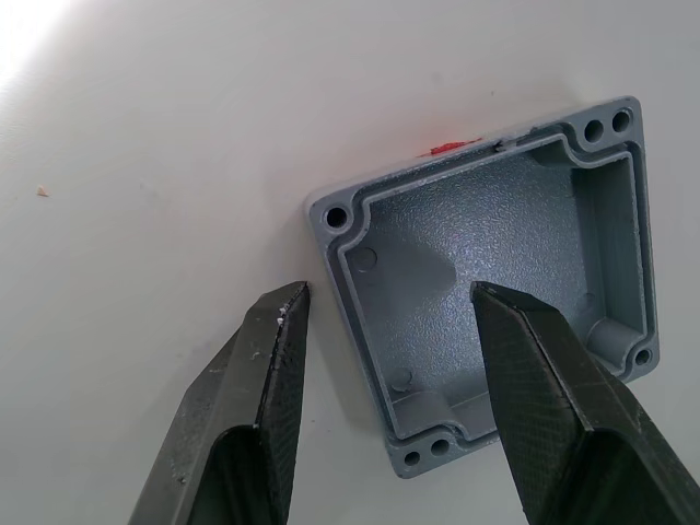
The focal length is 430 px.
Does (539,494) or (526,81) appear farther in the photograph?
(526,81)

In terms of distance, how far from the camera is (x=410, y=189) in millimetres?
94

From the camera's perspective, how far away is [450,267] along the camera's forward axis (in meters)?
0.103

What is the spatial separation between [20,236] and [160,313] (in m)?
0.034

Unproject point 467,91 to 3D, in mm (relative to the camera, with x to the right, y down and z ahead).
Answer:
(29, -42, 107)

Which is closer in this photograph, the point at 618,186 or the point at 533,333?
the point at 533,333

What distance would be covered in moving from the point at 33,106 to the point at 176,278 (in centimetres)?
4.6

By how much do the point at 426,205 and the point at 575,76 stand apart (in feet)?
0.183

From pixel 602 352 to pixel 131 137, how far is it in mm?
129

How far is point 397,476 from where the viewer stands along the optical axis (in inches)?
4.24

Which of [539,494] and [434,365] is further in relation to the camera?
[434,365]

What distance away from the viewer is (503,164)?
106 mm

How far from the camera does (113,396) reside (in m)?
0.103

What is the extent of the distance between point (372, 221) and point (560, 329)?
43 millimetres

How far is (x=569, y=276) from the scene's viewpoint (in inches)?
4.56

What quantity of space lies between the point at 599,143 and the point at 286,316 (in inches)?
3.02

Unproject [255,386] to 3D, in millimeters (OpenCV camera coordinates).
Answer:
(-14, 19, 63)

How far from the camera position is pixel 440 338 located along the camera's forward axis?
107 mm

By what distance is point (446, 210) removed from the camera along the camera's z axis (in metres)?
0.100

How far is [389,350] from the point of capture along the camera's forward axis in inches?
4.13

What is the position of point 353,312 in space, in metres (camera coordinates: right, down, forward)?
(0.000, 0.011, 0.091)
